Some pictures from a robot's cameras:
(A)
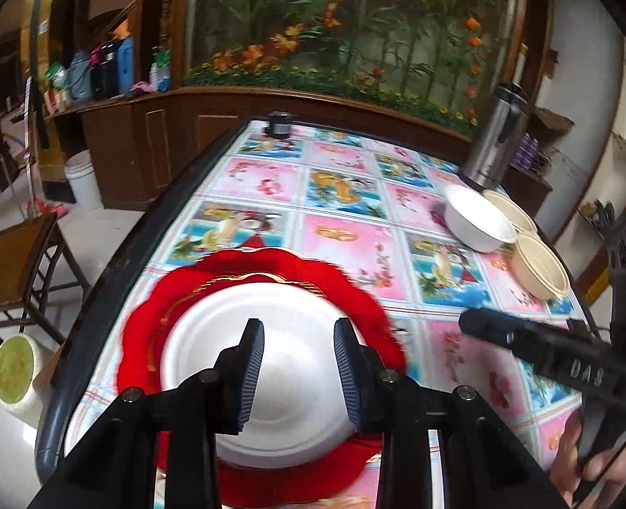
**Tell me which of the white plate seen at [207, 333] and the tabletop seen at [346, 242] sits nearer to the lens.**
white plate

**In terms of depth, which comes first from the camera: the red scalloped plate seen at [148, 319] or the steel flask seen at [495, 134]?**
red scalloped plate

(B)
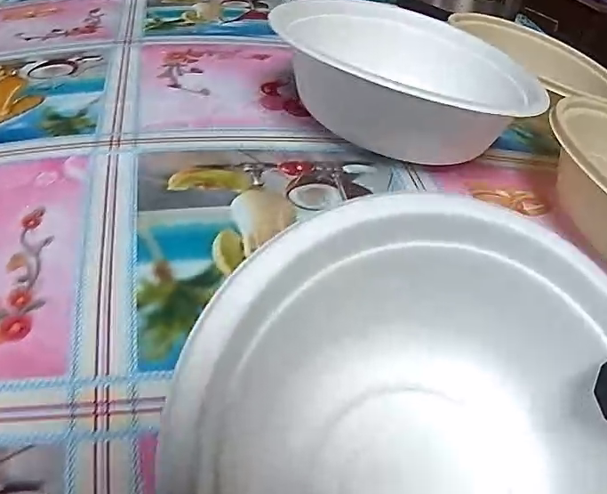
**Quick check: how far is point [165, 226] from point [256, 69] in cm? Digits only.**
17.2

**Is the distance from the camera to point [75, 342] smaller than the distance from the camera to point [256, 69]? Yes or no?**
yes

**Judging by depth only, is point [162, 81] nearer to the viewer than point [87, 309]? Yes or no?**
no

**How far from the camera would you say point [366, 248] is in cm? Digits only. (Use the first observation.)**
33.4

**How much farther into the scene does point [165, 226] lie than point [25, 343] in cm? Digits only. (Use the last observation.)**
5.4

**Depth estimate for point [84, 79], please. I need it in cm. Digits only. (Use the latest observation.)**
31.9

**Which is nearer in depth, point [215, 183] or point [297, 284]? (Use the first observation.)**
point [297, 284]

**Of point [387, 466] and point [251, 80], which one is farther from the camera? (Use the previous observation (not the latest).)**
point [251, 80]

